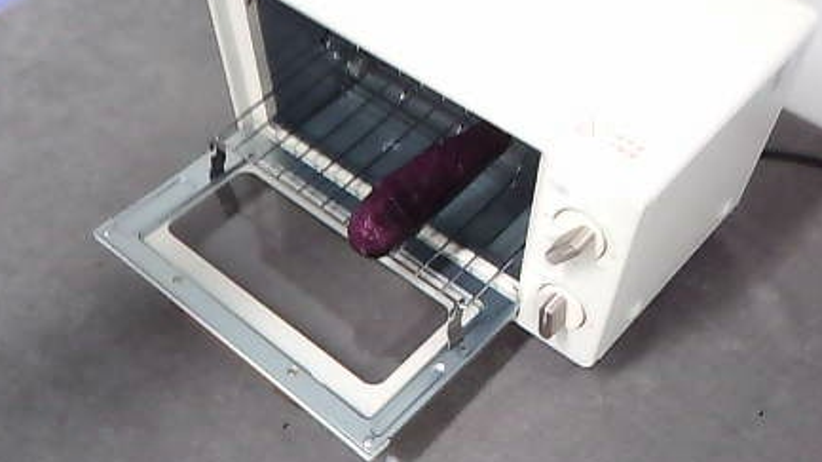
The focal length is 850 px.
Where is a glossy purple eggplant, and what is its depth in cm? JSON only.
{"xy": [420, 189], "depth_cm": 58.0}
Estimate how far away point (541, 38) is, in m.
0.522
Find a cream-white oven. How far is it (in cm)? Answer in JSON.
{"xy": [600, 12], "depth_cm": 53.4}
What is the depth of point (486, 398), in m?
0.622
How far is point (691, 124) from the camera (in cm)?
48.1
